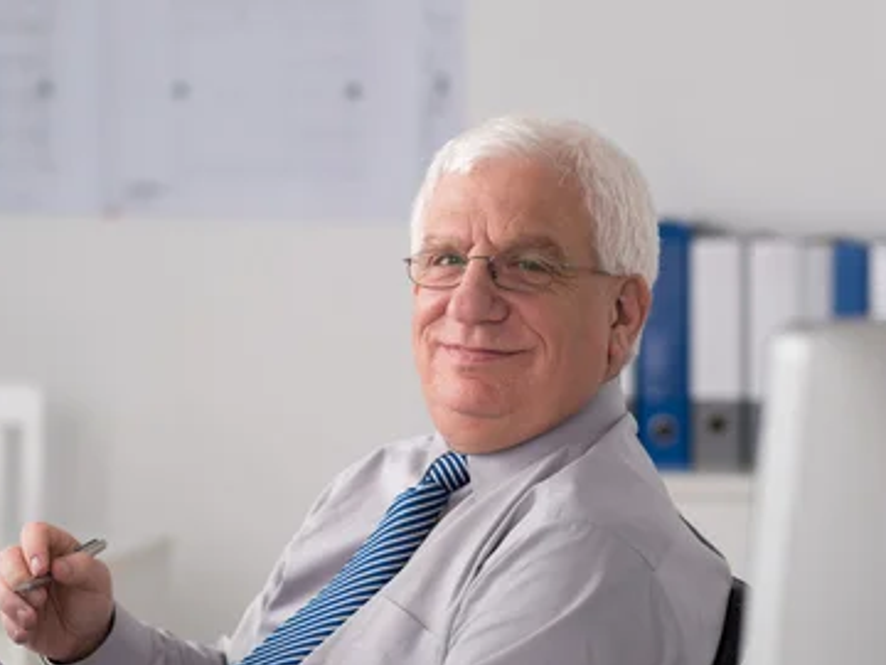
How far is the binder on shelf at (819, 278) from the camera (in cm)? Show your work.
Endpoints: (817, 244), (817, 320)
Actual size ≈ 13.1 cm
Apparent size = 320 - 244 = 76 px
Focal length ≈ 1980 px
Distance = focal length · actual size / apparent size = 1980 · 13.1 / 76 = 341.3 cm
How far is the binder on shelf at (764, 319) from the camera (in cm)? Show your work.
Endpoints: (763, 237), (754, 460)
Actual size ≈ 38.2 cm
Apparent size = √((763 - 754)² + (460 - 237)²) = 223 px
Distance = focal length · actual size / apparent size = 1980 · 38.2 / 223 = 339.2 cm
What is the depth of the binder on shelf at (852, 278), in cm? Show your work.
Endpoints: (850, 239), (850, 318)
Actual size ≈ 13.5 cm
Apparent size = 318 - 239 = 79 px
Distance = focal length · actual size / apparent size = 1980 · 13.5 / 79 = 338.4 cm
